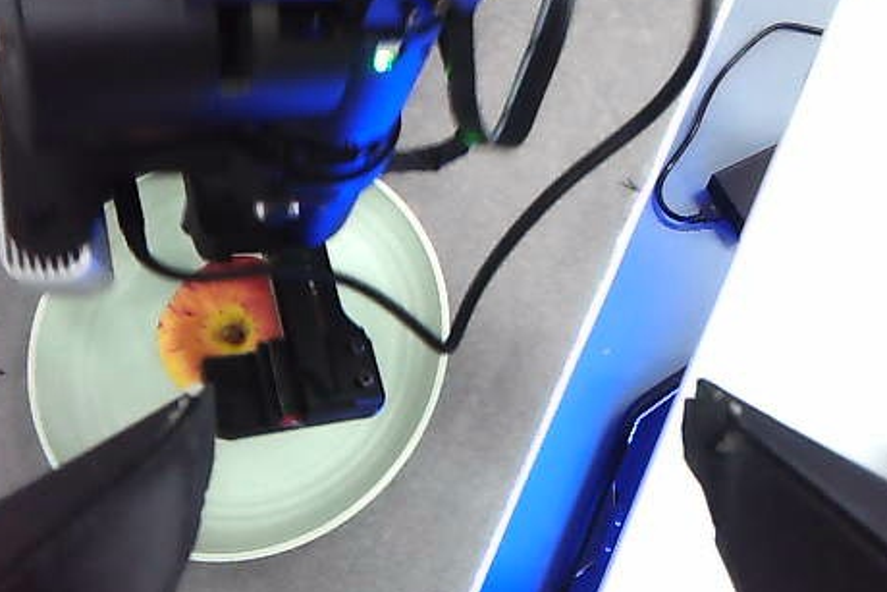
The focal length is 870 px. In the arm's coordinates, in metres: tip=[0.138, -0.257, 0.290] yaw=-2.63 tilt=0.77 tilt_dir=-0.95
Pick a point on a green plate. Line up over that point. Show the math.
Green plate: pixel (280, 488)
Going straight down, the gripper lands at: (523, 543)
Gap right in the picture ≈ -0.110 m
Gap up in the picture ≈ 0.024 m
Picture right, in the arm's axes = (cos(yaw), sin(yaw)) = (cos(-2.63), sin(-2.63)) = (-0.872, -0.490)
Picture up, in the arm's axes = (-sin(yaw), cos(yaw)) = (0.490, -0.872)
Move = gap right × picture right + gap up × picture up = -0.110 × (-0.872, -0.490) + 0.024 × (0.490, -0.872) = (0.108, 0.033) m
Goal = tip + move = (0.138, -0.257) + (0.108, 0.033) = (0.246, -0.224) m
Length of the move = √(0.108² + 0.033²) = 0.113 m
Lined up before the move (within 0.02 m)? 0.113 ≥ 0.02, so no
